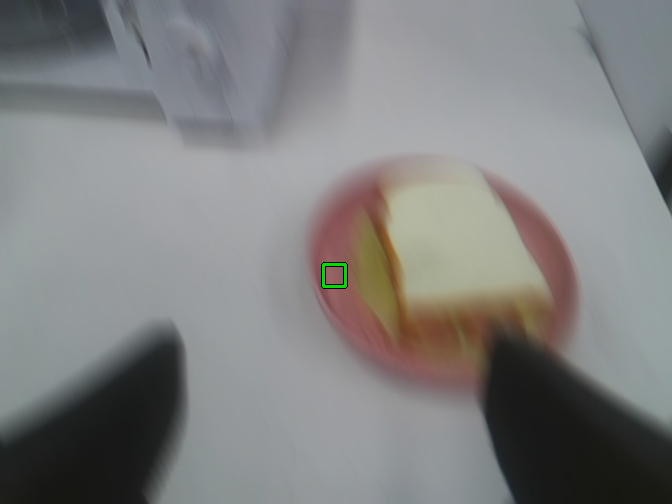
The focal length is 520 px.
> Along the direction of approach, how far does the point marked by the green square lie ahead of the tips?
about 28.3 cm
